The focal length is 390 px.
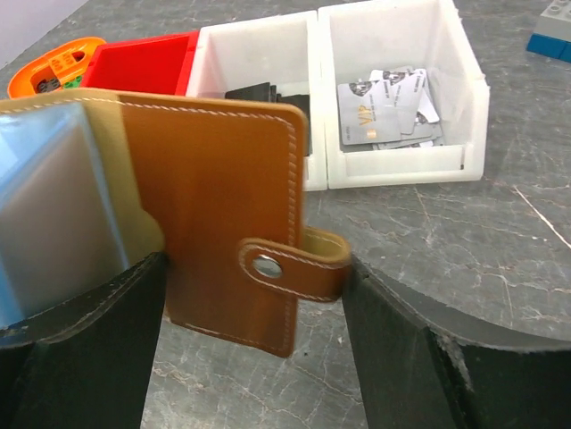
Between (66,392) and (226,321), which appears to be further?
(226,321)

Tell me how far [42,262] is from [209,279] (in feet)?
0.183

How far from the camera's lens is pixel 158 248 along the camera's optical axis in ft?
0.455

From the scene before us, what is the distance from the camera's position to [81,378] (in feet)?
0.240

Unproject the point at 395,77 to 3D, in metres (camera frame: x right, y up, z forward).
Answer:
(0.114, 0.143, 0.411)

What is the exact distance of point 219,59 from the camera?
0.410m

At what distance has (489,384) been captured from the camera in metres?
0.056

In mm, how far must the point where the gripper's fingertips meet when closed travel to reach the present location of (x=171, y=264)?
31

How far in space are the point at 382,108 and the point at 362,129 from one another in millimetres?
33

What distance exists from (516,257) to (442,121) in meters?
0.143

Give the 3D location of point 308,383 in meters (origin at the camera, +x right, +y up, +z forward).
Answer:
(0.015, -0.119, 0.271)

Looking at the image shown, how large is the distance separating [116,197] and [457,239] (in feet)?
0.889

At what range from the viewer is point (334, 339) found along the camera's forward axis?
286mm

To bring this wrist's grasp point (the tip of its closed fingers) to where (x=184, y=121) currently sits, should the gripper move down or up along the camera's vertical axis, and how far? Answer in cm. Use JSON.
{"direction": "up", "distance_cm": 4.4}

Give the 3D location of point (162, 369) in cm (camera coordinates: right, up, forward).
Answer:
(-9.4, -11.9, 28.8)

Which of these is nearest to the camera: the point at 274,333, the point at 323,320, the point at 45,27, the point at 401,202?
the point at 274,333

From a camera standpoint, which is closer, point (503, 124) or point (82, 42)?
point (503, 124)

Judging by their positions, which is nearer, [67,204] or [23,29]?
[67,204]

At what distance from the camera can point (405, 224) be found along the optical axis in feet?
1.082

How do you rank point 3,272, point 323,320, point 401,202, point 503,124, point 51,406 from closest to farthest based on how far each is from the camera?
point 51,406 → point 3,272 → point 323,320 → point 401,202 → point 503,124

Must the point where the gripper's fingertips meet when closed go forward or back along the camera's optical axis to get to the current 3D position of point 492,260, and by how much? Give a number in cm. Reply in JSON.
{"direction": "forward", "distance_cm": 15.5}

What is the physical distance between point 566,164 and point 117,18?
24.55 inches

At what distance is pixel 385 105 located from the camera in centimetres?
39.1

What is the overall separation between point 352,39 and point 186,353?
333 mm

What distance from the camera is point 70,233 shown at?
0.403ft

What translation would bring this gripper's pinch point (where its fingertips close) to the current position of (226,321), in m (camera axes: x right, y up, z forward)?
(-0.011, -0.025, 0.002)

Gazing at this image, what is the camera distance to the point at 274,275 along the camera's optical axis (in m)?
0.129
